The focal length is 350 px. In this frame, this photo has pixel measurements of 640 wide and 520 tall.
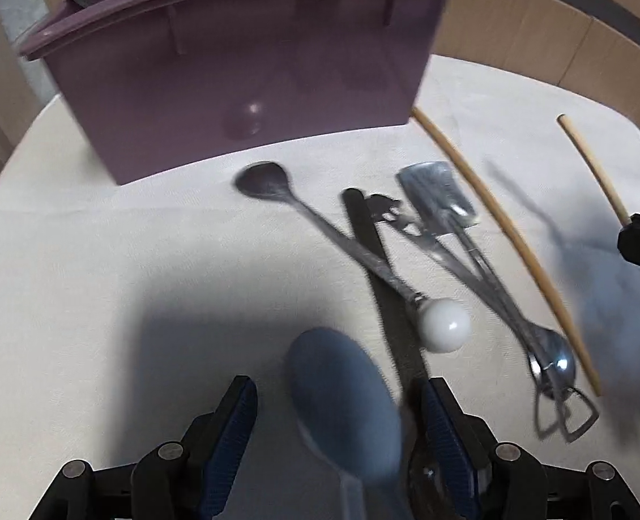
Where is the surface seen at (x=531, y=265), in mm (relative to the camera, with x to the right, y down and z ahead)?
(103, 1, 148)

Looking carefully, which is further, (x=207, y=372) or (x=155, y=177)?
(x=155, y=177)

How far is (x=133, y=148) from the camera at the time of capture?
0.501 ft

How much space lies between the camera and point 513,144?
0.193 m

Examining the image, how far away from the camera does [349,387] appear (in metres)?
0.110

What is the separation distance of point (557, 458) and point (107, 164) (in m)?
0.254

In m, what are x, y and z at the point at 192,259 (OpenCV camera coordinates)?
(-0.056, -0.001, 0.146)

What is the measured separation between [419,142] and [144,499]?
201 mm

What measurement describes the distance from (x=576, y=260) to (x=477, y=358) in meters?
0.089

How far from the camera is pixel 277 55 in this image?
133 millimetres

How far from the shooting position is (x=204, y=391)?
0.118m

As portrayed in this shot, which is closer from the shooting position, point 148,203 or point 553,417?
point 553,417

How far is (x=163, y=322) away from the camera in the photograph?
0.131 meters

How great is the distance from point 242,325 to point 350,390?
49mm

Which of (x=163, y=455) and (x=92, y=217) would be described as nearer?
(x=163, y=455)

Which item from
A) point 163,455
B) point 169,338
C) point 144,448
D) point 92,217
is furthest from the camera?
point 92,217

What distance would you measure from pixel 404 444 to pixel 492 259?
0.306 feet

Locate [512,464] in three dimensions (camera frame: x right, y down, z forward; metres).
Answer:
(0.045, 0.047, 0.062)

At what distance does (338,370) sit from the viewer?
0.374 feet

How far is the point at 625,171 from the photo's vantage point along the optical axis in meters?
0.197

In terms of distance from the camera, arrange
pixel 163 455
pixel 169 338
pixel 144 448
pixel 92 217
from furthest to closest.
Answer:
1. pixel 92 217
2. pixel 169 338
3. pixel 144 448
4. pixel 163 455

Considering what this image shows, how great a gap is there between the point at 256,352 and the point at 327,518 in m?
0.067

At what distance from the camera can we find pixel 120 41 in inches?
3.94
